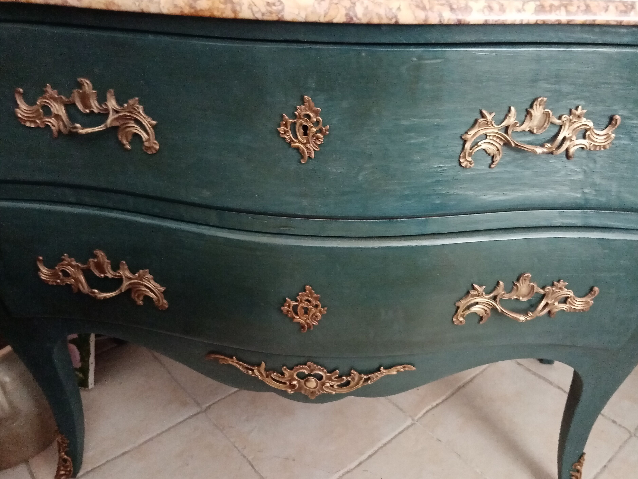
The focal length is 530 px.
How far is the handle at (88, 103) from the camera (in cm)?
64.7
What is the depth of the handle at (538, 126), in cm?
63.1
